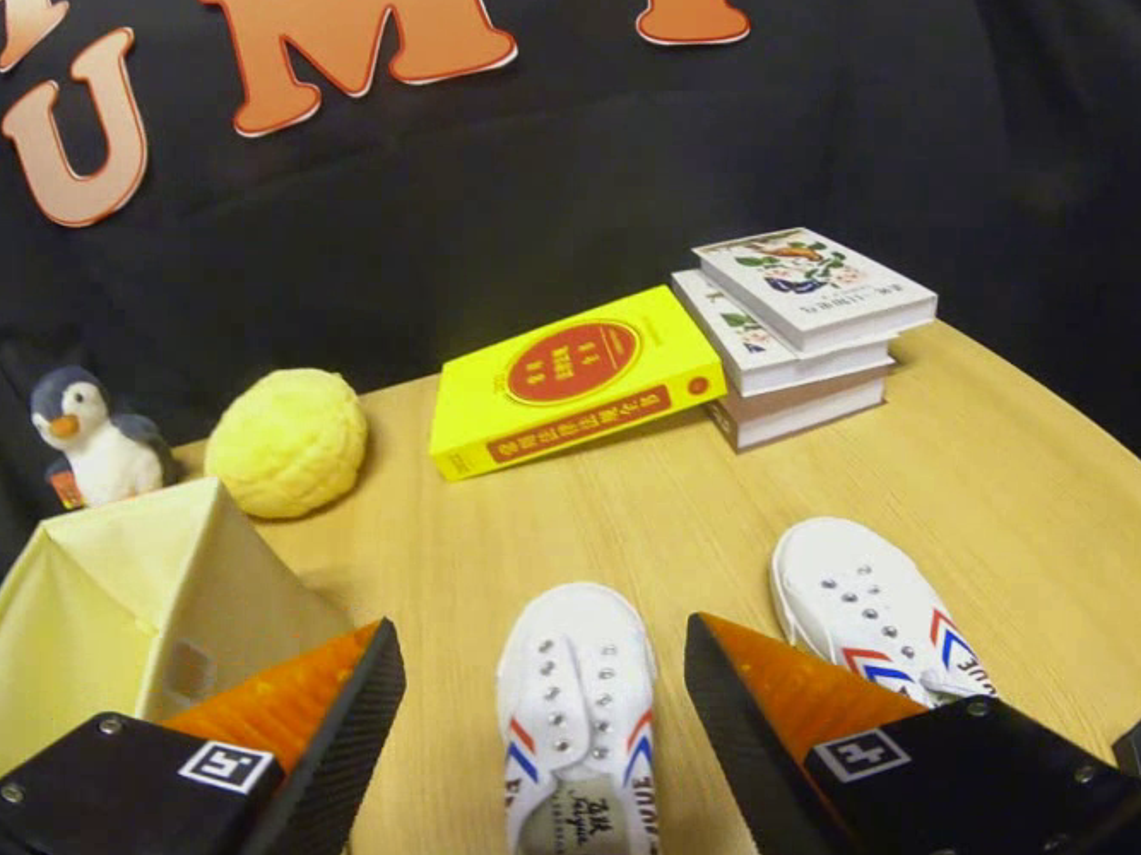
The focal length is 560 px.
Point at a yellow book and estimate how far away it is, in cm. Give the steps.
Position in the image: (613, 366)
Opposite edges: (431, 429), (705, 336)
Apparent size = √((705 - 431)² + (429 - 336)²) = 289 px
Physical size ≈ 26.3 cm
Distance = focal length × physical size / apparent size = 560 × 26.3 / 289 = 51.0 cm
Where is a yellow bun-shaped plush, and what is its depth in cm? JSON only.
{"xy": [286, 443], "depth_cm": 45.0}
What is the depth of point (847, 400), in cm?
44.5
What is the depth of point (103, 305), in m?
0.68
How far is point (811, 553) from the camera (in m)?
0.29
